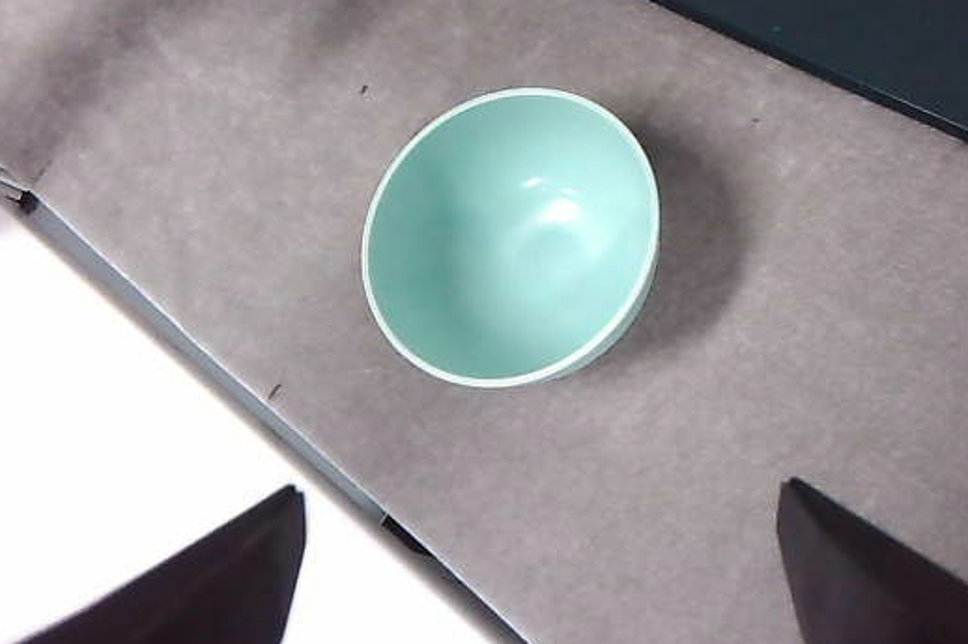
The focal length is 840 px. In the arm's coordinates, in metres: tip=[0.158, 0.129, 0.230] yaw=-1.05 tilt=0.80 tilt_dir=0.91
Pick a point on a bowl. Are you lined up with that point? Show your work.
Bowl: pixel (514, 238)
Going straight down, the gripper lands at: (749, 577)
Offset right in the image: about -0.088 m
Offset up in the image: about 0.143 m
Image right, in the arm's axes = (cos(yaw), sin(yaw)) = (cos(-1.05), sin(-1.05)) = (0.498, -0.867)
Image up, in the arm's axes = (-sin(yaw), cos(yaw)) = (0.867, 0.498)
Move = offset right * image right + offset up * image up = -0.088 * (0.498, -0.867) + 0.143 * (0.867, 0.498) = (0.080, 0.148) m
New position = tip + move = (0.158, 0.129) + (0.080, 0.148) = (0.238, 0.277) m
Length of the move = sqrt(0.080^2 + 0.148^2) = 0.168 m
Lined up (within 0.02 m)? 0.168 >= 0.02, so no
